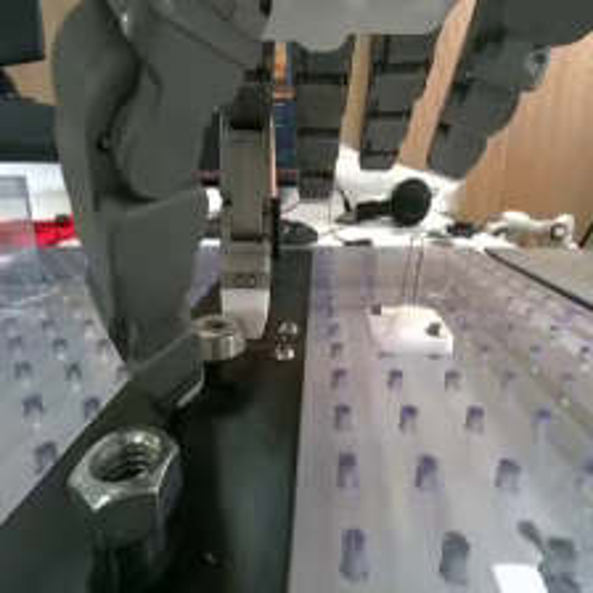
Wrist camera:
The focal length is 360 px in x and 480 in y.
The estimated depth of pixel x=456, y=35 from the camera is 234cm.
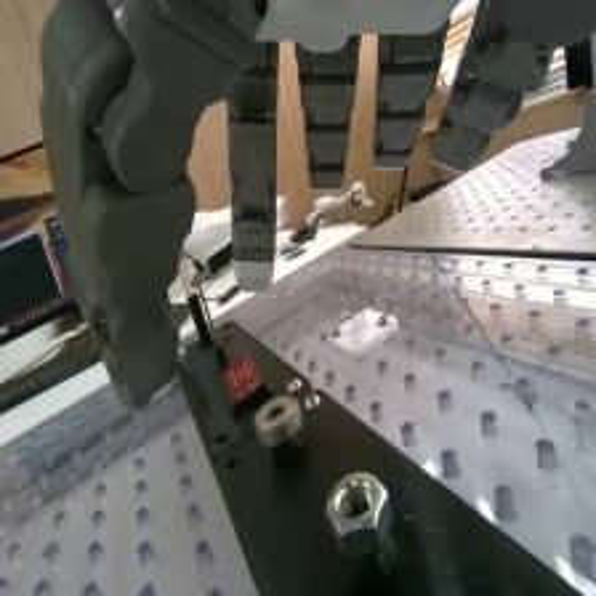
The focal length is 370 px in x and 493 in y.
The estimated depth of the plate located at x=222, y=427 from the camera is 22cm.
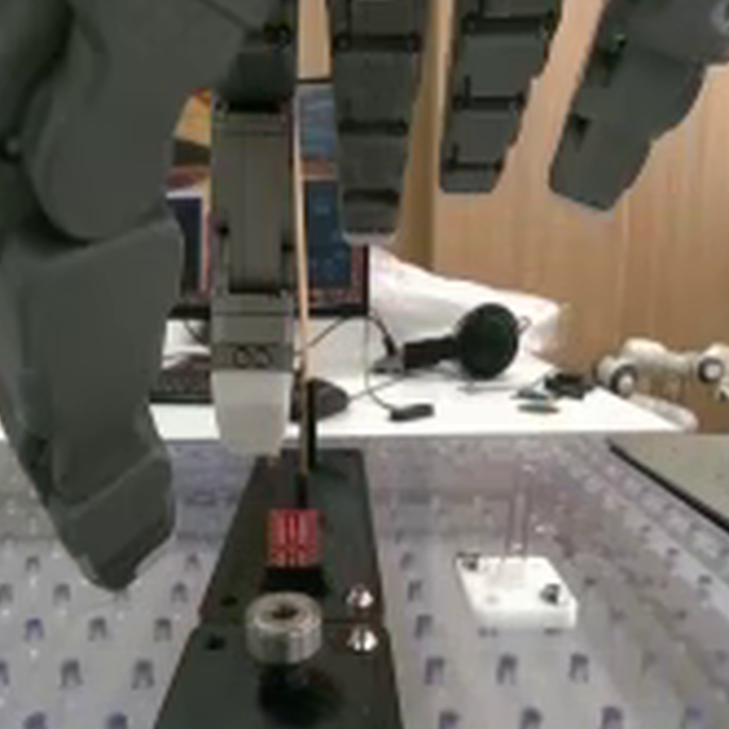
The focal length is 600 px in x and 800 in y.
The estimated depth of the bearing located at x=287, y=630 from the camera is 17cm.
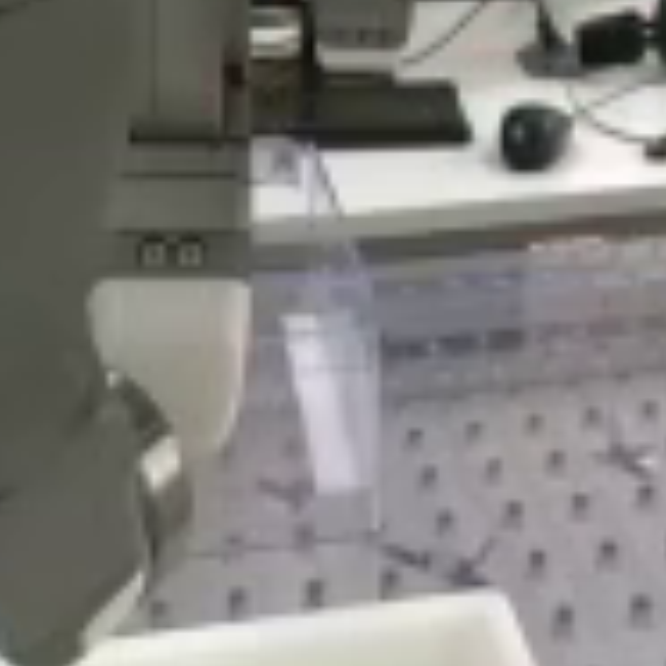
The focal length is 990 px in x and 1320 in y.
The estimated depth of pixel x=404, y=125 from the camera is 96cm.
